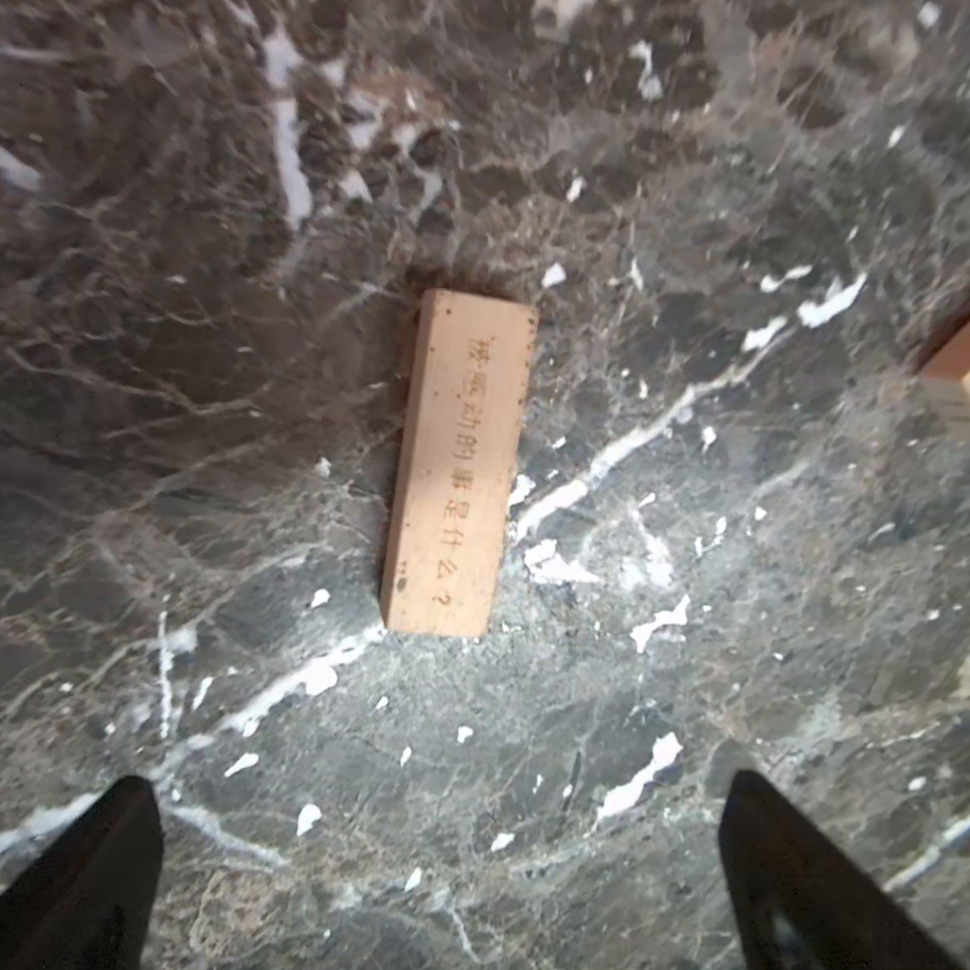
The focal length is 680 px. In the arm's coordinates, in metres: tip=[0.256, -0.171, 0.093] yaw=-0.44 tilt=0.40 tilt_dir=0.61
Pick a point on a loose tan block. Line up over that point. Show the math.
Loose tan block: at (456, 468)
Spot straight below the gripper: (373, 609)
Gap right in the picture ≈ 0.019 m
Gap up in the picture ≈ 0.033 m
Picture right, in the arm's axes = (cos(yaw), sin(yaw)) = (cos(-0.44), sin(-0.44)) = (0.905, -0.426)
Picture up, in the arm's axes = (-sin(yaw), cos(yaw)) = (0.426, 0.905)
Move = gap right × picture right + gap up × picture up = 0.019 × (0.905, -0.426) + 0.033 × (0.426, 0.905) = (0.031, 0.022) m
Target = tip + move = (0.256, -0.171) + (0.031, 0.022) = (0.287, -0.149) m
Distance to move = √(0.031² + 0.022²) = 0.038 m
Lined up already (within 0.02 m)? 0.038 ≥ 0.02, so no
